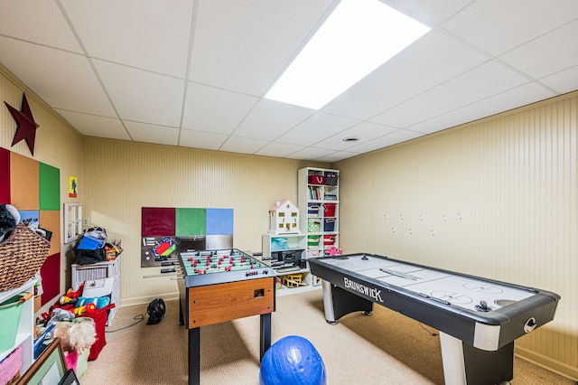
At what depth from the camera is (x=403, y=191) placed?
3611 millimetres

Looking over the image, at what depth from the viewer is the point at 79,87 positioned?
2.02m

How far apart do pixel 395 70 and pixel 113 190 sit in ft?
12.3

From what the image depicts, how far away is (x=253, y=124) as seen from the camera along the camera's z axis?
2891mm

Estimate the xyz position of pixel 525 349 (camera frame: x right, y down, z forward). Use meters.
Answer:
(2.21, 1.47, 2.40)

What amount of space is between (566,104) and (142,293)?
5.20 m

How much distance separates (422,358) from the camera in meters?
2.34

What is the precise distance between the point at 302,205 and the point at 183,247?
2130 mm

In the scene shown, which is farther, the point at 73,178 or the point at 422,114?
the point at 73,178

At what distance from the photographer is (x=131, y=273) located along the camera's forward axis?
11.9 feet

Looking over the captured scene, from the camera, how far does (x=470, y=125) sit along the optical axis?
110 inches

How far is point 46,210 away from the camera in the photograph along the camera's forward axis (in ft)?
7.73

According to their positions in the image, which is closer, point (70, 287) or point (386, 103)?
point (386, 103)

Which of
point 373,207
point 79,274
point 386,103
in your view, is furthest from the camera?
point 373,207

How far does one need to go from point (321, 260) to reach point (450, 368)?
5.46 ft

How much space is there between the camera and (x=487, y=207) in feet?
8.75

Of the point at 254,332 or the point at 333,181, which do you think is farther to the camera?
the point at 333,181

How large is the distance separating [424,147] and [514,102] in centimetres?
111

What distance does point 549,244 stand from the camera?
225 centimetres

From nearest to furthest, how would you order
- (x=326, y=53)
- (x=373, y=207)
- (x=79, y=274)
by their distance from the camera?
(x=326, y=53) < (x=79, y=274) < (x=373, y=207)

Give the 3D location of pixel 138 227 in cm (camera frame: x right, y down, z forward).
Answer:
(-217, 50, 370)

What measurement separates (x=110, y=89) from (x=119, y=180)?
195 cm

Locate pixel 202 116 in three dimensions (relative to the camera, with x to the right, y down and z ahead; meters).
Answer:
(-0.90, -0.79, 2.66)
